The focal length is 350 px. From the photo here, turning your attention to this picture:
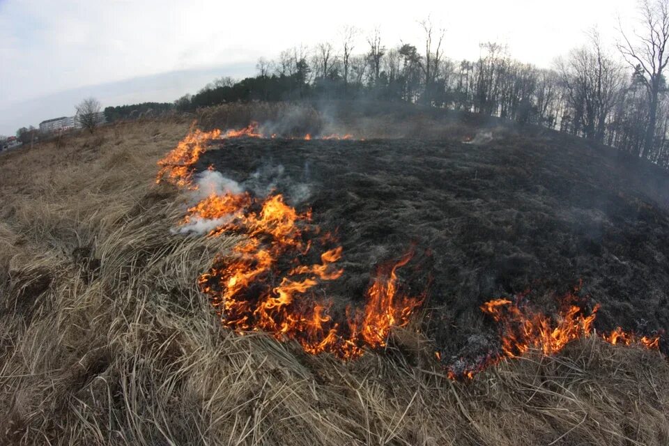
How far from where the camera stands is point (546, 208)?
15.8ft

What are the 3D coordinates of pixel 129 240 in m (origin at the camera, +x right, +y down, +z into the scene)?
(-2.34, 0.20, 3.95)

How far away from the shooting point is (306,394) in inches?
99.2

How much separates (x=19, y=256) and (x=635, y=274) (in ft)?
22.9

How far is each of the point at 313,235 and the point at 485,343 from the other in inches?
82.1

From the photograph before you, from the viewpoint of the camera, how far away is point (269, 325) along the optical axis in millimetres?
3000

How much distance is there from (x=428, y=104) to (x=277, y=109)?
2118 cm

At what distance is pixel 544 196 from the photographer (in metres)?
5.30

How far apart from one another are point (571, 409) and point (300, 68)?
33.4 m

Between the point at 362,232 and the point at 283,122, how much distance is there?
34.7 feet

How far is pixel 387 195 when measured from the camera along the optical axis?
498cm

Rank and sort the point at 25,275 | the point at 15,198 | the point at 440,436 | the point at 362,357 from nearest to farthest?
the point at 440,436
the point at 362,357
the point at 25,275
the point at 15,198

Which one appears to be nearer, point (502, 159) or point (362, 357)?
point (362, 357)

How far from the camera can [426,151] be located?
292 inches

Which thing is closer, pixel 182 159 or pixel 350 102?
pixel 182 159

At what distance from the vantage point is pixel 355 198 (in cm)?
479

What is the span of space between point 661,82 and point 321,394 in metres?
27.3

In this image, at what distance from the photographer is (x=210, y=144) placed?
7281mm

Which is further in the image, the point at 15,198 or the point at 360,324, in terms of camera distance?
the point at 15,198

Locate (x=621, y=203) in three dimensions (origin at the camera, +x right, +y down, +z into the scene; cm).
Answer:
(465, -31, 560)

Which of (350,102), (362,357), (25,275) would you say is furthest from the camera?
(350,102)

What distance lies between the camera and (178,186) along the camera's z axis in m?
5.20

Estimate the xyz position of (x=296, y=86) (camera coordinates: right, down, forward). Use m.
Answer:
(-3.14, -11.28, 28.66)
